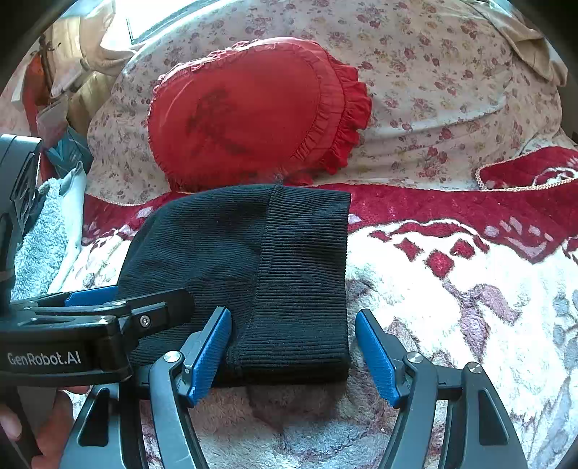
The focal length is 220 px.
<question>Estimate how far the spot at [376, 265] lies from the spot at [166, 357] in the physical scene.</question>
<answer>0.146 metres.</answer>
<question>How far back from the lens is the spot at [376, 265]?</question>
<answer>0.158 metres.</answer>
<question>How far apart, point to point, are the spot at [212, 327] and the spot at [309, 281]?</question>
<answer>0.054 metres.</answer>
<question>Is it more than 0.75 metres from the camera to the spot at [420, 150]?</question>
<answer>No.</answer>
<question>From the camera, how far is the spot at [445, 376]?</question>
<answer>0.061 metres.</answer>
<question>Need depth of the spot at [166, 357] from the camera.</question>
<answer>0.070 metres.</answer>
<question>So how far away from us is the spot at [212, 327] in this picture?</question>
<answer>0.093 metres.</answer>
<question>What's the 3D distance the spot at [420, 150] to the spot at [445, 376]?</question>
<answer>0.401 metres.</answer>
